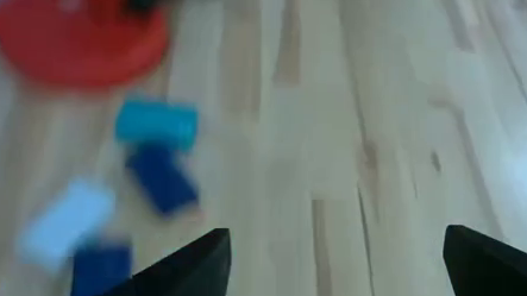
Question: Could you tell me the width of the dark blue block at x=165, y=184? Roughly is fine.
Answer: roughly 0.03 metres

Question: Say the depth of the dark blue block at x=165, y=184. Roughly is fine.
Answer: roughly 0.30 metres

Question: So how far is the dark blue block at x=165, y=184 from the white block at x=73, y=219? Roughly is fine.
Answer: roughly 0.07 metres

